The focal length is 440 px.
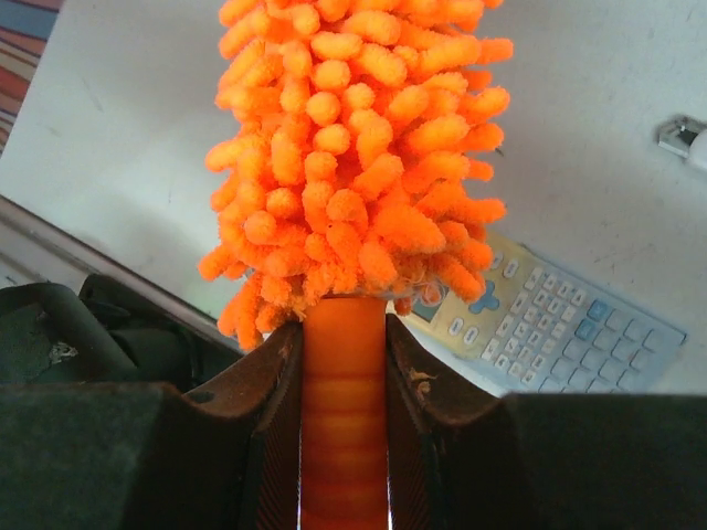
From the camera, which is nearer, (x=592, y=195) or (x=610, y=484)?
(x=610, y=484)

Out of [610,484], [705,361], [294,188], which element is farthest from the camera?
[705,361]

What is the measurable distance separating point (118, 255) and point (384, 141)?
321 millimetres

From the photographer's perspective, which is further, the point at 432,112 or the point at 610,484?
the point at 432,112

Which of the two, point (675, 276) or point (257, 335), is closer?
point (257, 335)

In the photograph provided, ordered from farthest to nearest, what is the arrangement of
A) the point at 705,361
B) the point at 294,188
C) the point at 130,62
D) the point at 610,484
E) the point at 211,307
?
the point at 130,62
the point at 211,307
the point at 705,361
the point at 294,188
the point at 610,484

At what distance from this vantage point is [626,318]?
0.242 metres

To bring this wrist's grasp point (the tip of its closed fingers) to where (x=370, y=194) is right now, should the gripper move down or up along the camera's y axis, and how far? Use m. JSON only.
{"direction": "up", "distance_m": 0.036}

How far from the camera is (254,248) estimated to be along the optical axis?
0.373 feet

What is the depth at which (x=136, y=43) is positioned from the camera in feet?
1.197

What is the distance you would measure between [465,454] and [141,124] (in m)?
0.387

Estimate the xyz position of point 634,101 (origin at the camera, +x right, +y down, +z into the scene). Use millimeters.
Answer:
(170, -102, 262)

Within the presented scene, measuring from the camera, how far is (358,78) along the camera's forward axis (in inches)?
4.55

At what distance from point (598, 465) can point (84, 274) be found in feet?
1.356

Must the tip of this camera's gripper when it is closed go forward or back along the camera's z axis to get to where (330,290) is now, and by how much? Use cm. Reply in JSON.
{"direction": "back", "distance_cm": 3.6}

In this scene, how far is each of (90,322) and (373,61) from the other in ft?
0.655

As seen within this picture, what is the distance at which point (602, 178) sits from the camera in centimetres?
26.4

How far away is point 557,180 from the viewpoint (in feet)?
0.887

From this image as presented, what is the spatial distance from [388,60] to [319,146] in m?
0.027

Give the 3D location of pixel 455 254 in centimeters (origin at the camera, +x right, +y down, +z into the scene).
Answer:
(2.8, -0.4, 12.0)

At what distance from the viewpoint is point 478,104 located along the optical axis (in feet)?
0.384

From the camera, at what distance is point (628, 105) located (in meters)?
0.263

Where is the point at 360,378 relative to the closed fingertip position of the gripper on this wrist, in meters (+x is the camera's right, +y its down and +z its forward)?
(0.004, 0.010, -0.038)

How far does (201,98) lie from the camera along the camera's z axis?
34.4 cm

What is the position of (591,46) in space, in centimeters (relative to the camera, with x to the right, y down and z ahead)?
(14.9, -13.9, 27.0)

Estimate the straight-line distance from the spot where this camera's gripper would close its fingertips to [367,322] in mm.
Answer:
35

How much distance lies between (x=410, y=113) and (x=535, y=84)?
21.4 centimetres
